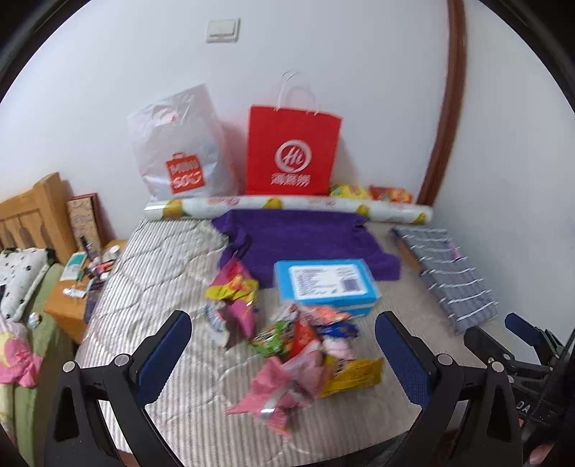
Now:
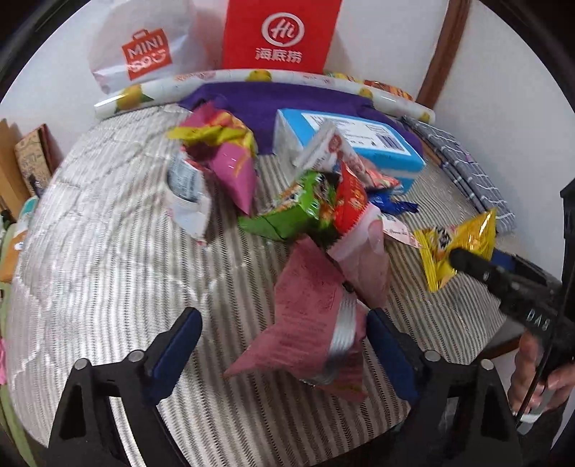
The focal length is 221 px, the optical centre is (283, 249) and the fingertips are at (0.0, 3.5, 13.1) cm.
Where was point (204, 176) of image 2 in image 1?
[225, 324]
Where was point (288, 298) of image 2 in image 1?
[258, 385]
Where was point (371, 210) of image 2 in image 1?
[312, 344]
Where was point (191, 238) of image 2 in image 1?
[218, 345]
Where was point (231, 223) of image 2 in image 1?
[241, 339]
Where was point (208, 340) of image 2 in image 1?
[221, 398]
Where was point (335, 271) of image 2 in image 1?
[285, 375]
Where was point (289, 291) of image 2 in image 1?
[259, 382]
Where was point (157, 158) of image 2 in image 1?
[197, 280]
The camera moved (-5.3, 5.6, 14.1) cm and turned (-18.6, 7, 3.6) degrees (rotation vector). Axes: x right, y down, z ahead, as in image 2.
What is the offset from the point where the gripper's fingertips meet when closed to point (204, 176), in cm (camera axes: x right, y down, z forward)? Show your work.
Match in image 1: (225, 324)
Lens distortion: too large to triangulate
Depth by eye ≈ 12.2 cm
Right of the camera ≈ -4.8 cm
Down from the camera ≈ -4.4 cm
From the fingertips = (right, down, depth) - fingertips = (-4.8, -4.4, 12.2) - (0.0, 3.5, 13.1) = (-4.8, -7.9, -0.9) cm
Between the fingers? no
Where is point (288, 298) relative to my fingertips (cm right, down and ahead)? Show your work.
Match in image 1: (258, 385)
Lens distortion: too large to triangulate
Depth by eye ≈ 11.5 cm
Right of the camera = (x - centre x) · depth / focal length = (288 - 283) · 11.5 / 221 = 0.3 cm
Down from the camera = (y - centre y) · depth / focal length = (298 - 249) · 11.5 / 221 = 2.5 cm
From the fingertips = (right, down, depth) - fingertips = (0.3, 2.5, 11.5) - (0.0, 3.5, 13.1) = (0.3, -1.0, -1.6) cm
Between the fingers? maybe
